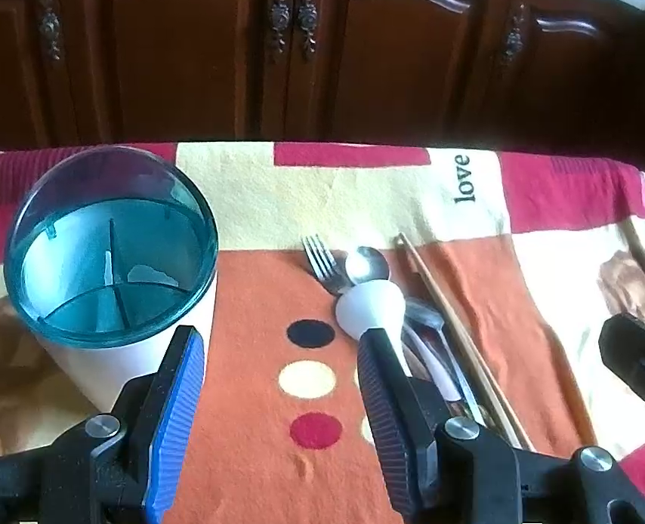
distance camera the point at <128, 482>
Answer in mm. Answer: 68 mm
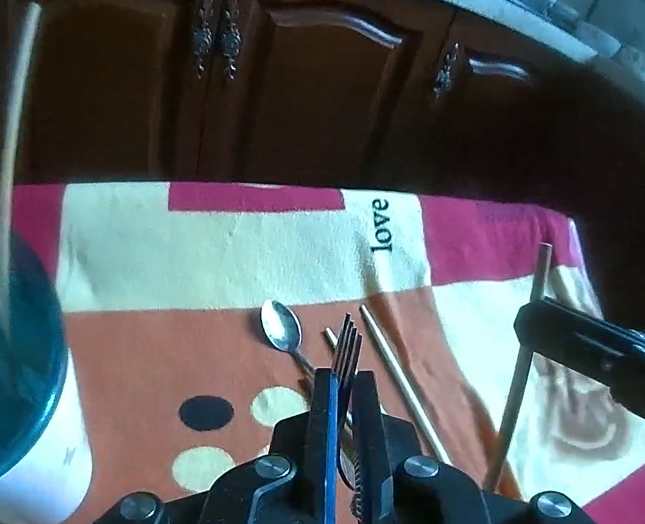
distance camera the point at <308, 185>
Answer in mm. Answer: 865 mm
